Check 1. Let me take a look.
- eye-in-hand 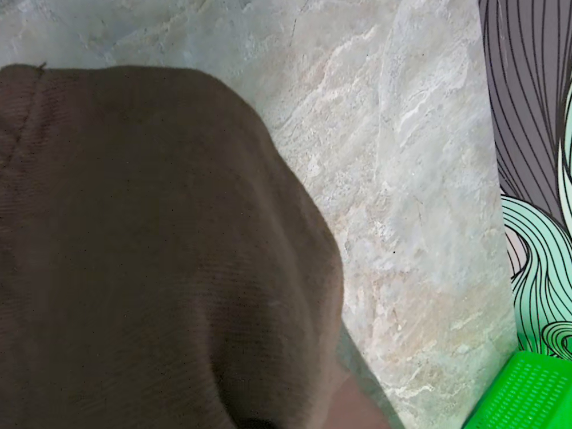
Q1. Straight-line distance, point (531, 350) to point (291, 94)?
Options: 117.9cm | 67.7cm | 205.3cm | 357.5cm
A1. 67.7cm

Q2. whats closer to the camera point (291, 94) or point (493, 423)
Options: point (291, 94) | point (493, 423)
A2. point (291, 94)

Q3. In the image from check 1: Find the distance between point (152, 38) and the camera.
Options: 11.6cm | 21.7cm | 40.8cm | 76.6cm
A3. 21.7cm

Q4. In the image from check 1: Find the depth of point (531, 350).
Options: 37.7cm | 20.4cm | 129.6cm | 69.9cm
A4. 69.9cm

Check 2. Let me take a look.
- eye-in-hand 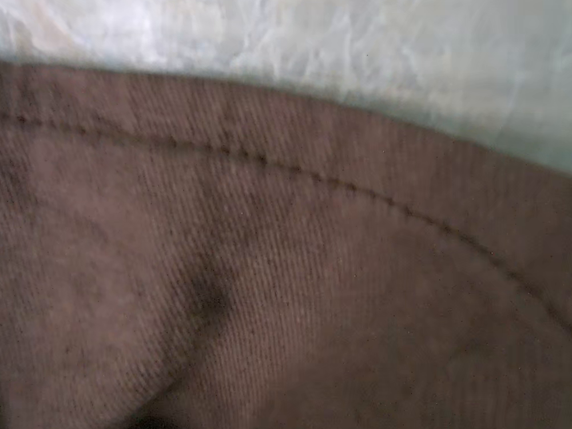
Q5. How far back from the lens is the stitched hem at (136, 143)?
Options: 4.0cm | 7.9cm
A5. 7.9cm

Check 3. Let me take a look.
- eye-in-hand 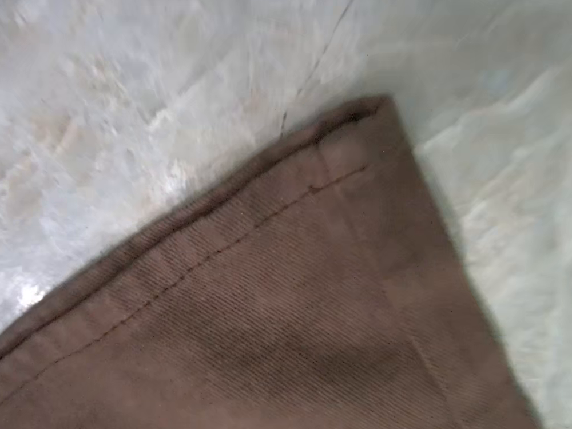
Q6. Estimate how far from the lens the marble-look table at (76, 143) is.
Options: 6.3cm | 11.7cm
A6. 11.7cm

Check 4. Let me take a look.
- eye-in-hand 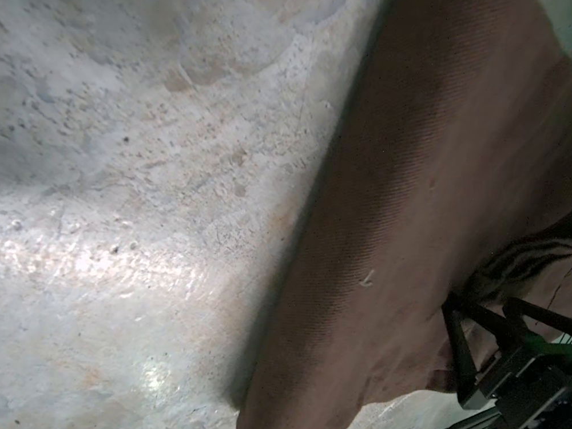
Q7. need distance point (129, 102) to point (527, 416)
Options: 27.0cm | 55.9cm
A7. 27.0cm

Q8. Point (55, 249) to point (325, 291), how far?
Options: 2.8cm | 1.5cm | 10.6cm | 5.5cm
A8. 10.6cm

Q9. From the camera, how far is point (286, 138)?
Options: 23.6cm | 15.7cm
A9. 15.7cm

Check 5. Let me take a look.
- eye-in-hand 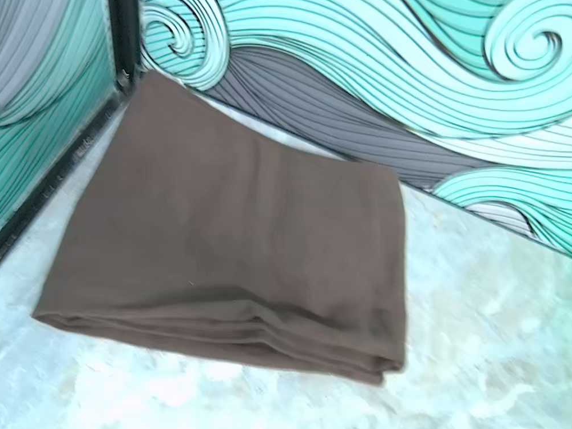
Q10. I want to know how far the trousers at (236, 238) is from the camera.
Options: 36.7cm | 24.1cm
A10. 36.7cm

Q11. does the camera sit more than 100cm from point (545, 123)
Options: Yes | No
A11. No

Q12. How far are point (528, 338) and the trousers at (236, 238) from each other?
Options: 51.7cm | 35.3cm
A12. 35.3cm

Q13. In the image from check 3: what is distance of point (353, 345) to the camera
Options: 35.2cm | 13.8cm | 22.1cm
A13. 13.8cm

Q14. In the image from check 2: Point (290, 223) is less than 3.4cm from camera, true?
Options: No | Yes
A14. No

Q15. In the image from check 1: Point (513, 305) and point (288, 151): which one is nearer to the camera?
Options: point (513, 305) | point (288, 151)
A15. point (288, 151)

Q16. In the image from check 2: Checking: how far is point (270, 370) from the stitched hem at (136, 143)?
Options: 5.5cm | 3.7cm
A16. 5.5cm

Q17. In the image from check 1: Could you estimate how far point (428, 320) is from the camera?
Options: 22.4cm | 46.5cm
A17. 46.5cm

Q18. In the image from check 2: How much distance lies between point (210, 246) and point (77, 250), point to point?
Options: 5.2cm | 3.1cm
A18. 3.1cm

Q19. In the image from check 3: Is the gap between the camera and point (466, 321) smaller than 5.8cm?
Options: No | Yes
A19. No

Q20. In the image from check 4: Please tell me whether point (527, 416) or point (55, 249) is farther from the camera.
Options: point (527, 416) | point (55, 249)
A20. point (527, 416)

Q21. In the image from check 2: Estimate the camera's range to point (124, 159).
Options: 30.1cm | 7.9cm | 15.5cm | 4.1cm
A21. 7.9cm

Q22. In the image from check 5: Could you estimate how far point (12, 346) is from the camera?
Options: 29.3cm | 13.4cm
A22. 29.3cm

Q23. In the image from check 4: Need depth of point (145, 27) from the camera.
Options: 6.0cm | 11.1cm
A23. 11.1cm

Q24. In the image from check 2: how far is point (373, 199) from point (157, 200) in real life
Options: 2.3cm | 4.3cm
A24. 4.3cm

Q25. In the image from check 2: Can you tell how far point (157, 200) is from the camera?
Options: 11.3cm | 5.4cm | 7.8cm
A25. 7.8cm

